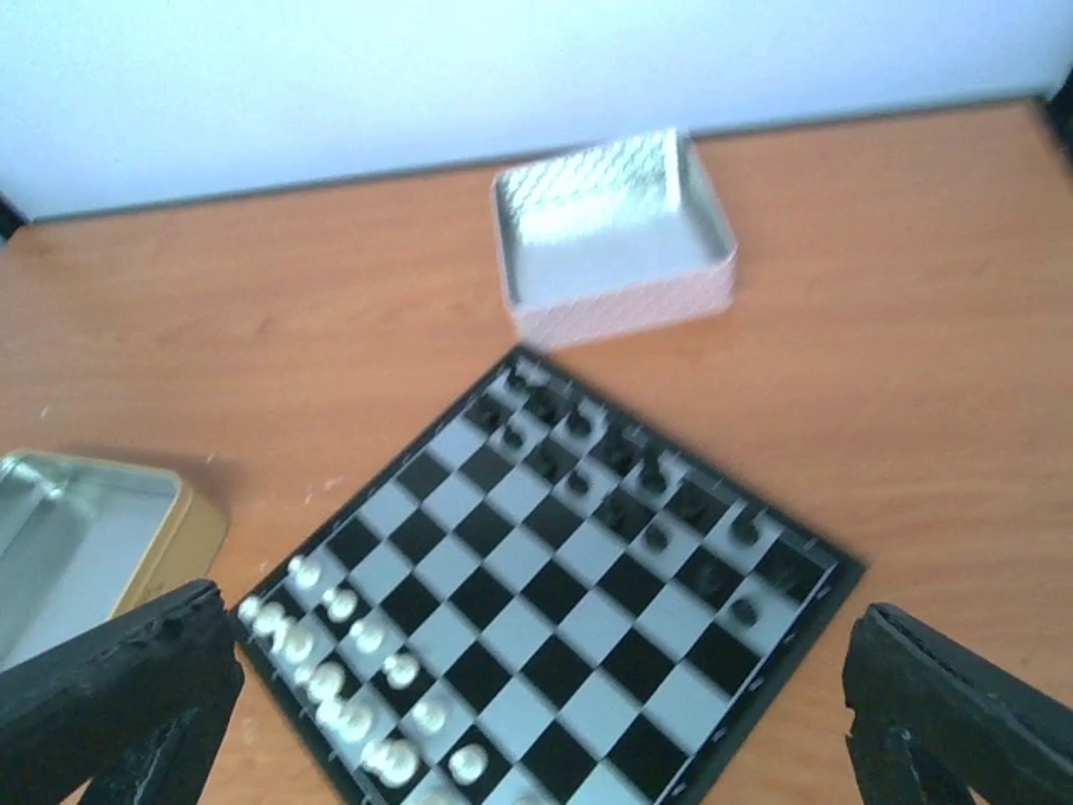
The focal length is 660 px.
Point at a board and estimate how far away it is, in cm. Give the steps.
Position in the image: (601, 604)
Opposite edges: (351, 501), (723, 767)
Apparent span = sqrt((723 - 351)^2 + (767 - 501)^2) = 457 px
Physical span: about 28.1 cm
Distance = focal length * physical span / apparent span = 660 * 28.1 / 457 = 40.6 cm
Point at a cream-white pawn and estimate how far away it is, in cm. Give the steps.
Position in the image: (466, 763)
Opposite edges: (451, 773), (487, 755)
Apparent span = sqrt((487 - 451)^2 + (773 - 755)^2) = 40 px
Physical span: about 2.1 cm
Distance = focal length * physical span / apparent span = 660 * 2.1 / 40 = 34.6 cm
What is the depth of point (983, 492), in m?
0.385
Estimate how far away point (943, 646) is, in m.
0.071
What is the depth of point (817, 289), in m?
0.497
